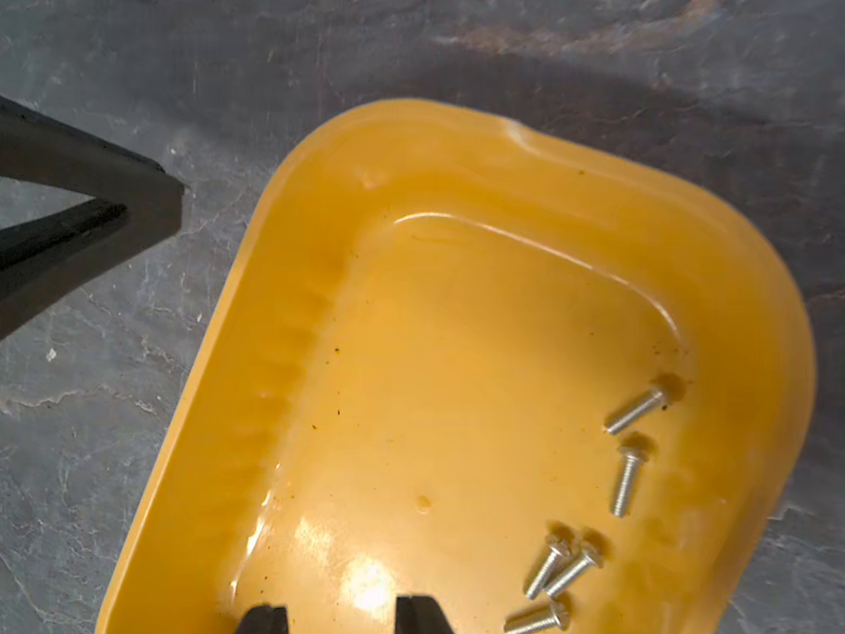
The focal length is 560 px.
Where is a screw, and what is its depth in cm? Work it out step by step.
Pixel: (533, 621)
Endpoints: (504, 626), (567, 613)
Span in the image = √((567 − 504)² + (626 − 613)²) = 64 px
Actual span ≈ 2.4 cm
Depth = focal length × actual span ÷ span in the image = 560 × 2.4 ÷ 64 = 21.0 cm
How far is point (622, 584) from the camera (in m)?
0.194
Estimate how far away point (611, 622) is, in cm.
19.4
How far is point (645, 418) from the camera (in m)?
0.201
